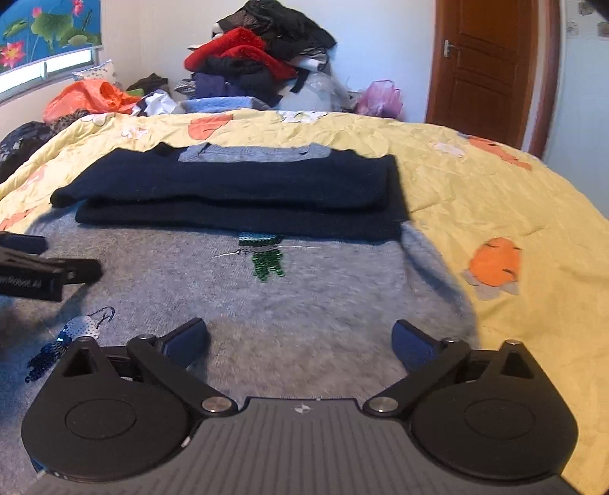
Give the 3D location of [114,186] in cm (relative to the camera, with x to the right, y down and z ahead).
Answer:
(-19.7, -7.3, 24.5)

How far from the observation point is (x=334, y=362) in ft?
0.414

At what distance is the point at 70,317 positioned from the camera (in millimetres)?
138

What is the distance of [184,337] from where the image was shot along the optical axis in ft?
0.342

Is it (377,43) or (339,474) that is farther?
(377,43)

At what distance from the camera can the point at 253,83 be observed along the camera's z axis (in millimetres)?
1329

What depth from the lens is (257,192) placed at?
0.240 metres

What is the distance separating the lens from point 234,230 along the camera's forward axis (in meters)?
0.212

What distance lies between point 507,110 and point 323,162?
230.9 centimetres

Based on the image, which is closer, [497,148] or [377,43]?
[497,148]

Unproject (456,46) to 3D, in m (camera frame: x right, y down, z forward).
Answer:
(1.141, -1.533, 1.414)

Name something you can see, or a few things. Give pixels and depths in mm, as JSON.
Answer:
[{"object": "yellow quilt", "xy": [495, 198], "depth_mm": 274}, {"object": "small grey sweater", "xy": [304, 297], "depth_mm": 160}, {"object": "orange bag", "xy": [91, 97], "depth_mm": 646}, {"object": "brown door", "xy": [491, 64], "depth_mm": 1405}]

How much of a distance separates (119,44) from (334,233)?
2.911 meters

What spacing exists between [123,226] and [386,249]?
0.222 meters

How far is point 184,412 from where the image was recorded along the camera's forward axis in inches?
2.02

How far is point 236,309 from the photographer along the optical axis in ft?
0.499

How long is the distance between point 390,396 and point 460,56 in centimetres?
234.9

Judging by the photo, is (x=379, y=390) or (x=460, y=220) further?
(x=460, y=220)
